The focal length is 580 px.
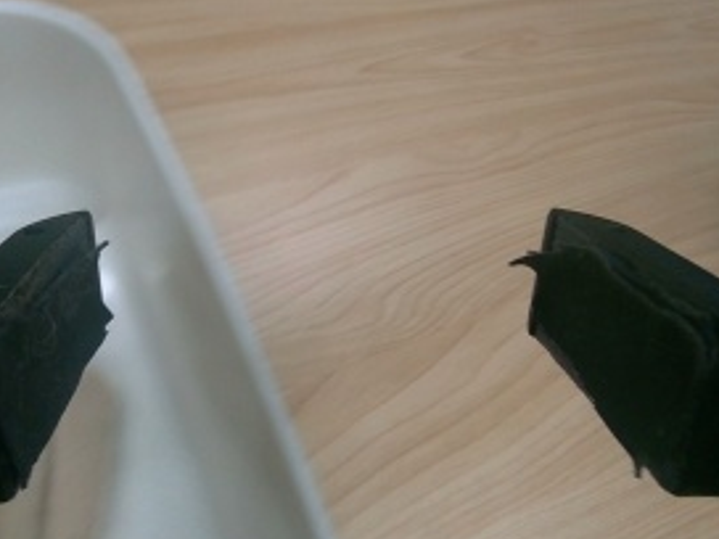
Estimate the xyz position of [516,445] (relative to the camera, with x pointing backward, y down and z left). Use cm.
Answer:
(-27.5, 8.0, -7.0)

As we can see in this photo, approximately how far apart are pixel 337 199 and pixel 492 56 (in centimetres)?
17.1

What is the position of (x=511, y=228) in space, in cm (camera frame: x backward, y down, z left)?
(-33.0, -2.3, -8.2)

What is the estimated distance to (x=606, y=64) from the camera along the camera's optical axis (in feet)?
1.413

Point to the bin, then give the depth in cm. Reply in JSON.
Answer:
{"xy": [157, 202], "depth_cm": 25.7}

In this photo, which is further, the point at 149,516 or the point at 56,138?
the point at 56,138

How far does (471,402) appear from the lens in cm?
27.6

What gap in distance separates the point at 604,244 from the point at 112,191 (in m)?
0.223

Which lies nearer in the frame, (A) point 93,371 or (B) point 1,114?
(A) point 93,371

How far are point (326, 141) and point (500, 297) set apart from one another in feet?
0.401

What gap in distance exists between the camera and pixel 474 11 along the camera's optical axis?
402mm

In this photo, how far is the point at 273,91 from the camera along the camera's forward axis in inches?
12.19

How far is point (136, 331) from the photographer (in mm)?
230

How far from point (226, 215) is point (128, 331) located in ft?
0.239

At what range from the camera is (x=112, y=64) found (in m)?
0.278

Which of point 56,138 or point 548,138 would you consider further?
point 548,138

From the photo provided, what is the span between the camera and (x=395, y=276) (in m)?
0.289

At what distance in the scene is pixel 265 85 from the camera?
1.013 ft
